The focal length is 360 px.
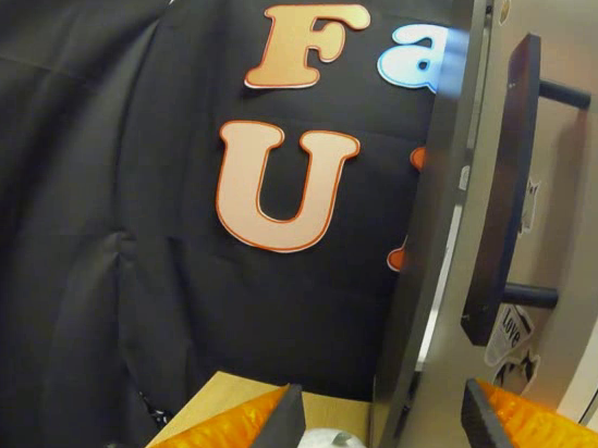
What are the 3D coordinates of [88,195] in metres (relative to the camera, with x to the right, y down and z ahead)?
(-0.478, -0.072, 0.678)

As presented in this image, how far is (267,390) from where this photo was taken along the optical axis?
764 millimetres

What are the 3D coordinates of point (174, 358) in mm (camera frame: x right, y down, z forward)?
(-369, 416, 876)

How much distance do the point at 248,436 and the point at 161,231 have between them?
79.3cm

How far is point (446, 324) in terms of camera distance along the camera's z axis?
0.294 m

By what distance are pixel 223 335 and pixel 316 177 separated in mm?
503

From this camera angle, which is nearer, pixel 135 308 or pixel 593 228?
pixel 593 228

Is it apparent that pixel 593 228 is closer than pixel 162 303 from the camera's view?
Yes

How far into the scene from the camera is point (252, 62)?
78.2 cm

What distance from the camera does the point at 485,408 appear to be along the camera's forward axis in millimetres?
102

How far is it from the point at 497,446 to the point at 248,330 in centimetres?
80.2

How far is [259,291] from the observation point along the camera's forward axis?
2.654 feet

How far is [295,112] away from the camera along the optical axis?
0.762 metres

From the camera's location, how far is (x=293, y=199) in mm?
767

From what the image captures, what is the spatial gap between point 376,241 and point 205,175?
440 mm

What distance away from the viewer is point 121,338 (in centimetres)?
78.1

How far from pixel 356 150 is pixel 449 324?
1.748ft

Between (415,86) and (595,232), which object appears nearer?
(595,232)

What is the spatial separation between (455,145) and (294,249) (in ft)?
1.715

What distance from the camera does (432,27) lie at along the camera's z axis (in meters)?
0.706

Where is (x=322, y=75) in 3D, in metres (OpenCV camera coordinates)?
(0.040, -0.395, 0.751)
